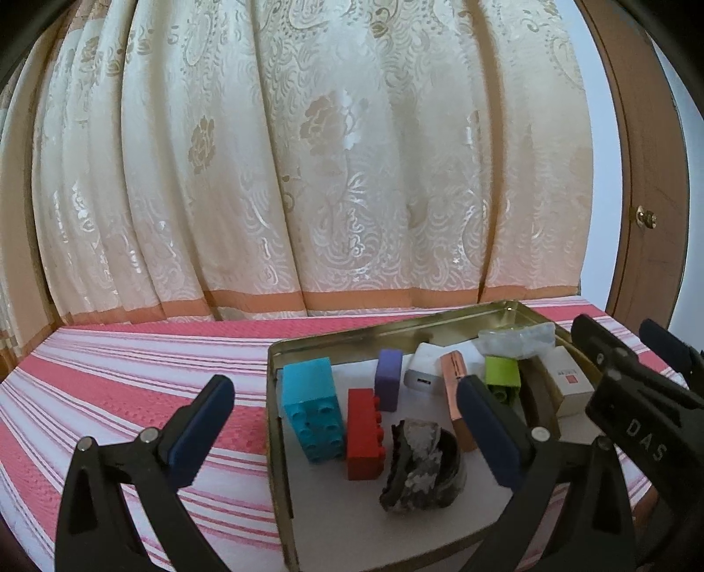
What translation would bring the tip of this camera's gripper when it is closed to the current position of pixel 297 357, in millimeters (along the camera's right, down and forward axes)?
(-44, 18, 114)

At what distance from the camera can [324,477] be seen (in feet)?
0.51

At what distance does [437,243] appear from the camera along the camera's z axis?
0.36 m

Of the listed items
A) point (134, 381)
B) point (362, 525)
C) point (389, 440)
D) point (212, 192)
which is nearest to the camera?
point (362, 525)

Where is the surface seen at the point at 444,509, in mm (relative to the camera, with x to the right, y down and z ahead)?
(63, 132, 123)

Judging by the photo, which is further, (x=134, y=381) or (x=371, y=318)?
(x=371, y=318)

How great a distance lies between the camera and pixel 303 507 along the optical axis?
135mm

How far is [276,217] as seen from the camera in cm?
32.6

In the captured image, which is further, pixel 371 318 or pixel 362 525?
pixel 371 318

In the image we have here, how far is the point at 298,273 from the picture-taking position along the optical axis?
1.230ft

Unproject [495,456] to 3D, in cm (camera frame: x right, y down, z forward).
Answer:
(4.9, 5.0, 6.7)

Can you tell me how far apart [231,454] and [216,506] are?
0.05m

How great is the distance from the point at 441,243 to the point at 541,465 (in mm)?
347

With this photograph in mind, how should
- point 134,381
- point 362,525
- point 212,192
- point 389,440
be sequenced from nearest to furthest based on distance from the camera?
point 362,525 → point 389,440 → point 134,381 → point 212,192

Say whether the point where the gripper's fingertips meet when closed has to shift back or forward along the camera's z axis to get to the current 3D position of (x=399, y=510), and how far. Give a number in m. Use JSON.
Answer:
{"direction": "back", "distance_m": 0.021}

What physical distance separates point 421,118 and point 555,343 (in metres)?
0.32

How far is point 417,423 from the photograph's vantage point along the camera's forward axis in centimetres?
16.2

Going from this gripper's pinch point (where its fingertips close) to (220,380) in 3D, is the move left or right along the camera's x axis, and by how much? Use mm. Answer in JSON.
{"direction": "left", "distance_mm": 49}

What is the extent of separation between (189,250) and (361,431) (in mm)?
350

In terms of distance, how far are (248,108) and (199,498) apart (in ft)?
1.30

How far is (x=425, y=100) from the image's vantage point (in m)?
0.27

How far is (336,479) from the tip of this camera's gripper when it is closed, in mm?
90

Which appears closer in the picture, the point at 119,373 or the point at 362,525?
the point at 362,525

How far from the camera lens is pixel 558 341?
220 mm

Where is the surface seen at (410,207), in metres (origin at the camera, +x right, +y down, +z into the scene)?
(0.090, -0.126, 0.340)

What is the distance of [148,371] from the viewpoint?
0.27 metres

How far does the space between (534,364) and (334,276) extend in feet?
0.90
